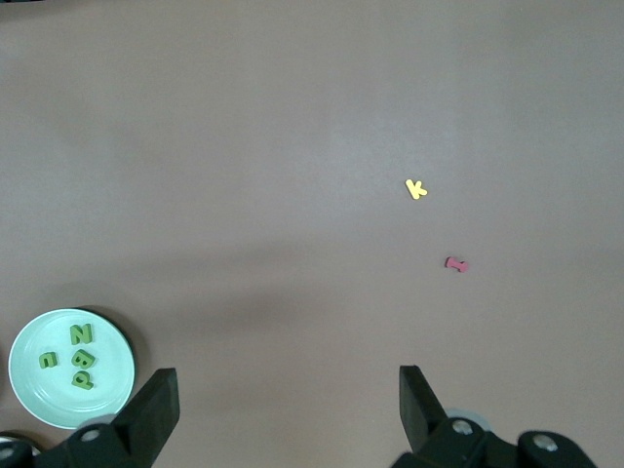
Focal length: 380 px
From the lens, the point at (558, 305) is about 0.607 m away.
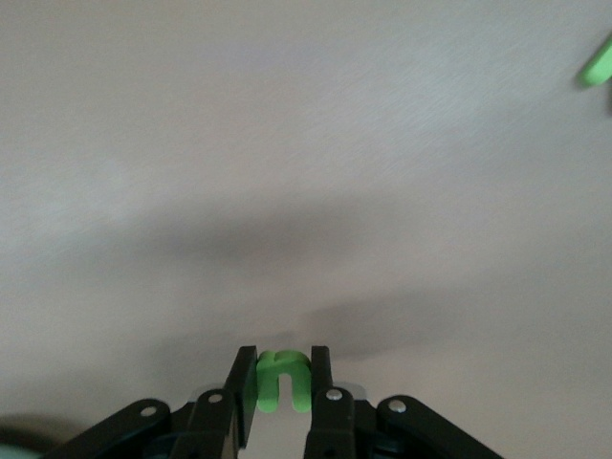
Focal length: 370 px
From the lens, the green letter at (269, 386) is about 0.147 m away.
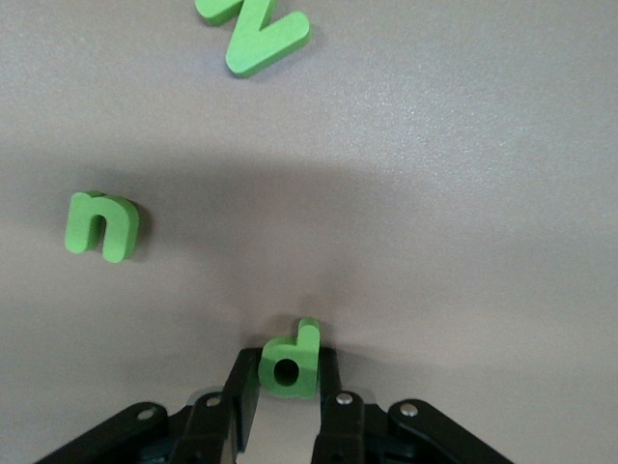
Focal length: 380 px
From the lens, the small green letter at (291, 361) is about 0.153 m away.
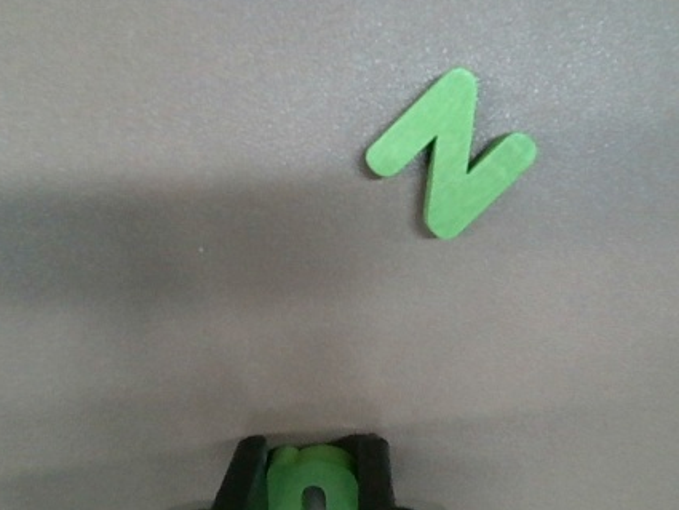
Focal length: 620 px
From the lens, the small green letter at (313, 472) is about 0.149 m away.
